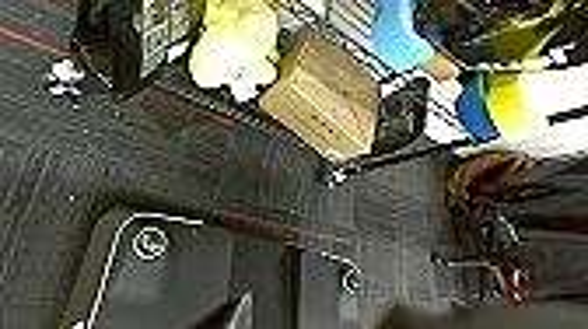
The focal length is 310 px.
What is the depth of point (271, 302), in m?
0.71
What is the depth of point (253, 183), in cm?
103.1
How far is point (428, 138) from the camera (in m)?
1.65
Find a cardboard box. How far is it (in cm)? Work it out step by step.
Position in the image: (320, 99)
Endpoints: (282, 62), (373, 134)
Apparent size = sqrt((373 - 282)^2 + (134 - 62)^2) = 116 px
Actual size ≈ 32.5 cm
Depth = focal length * actual size / apparent size = 310 * 32.5 / 116 = 86.9 cm
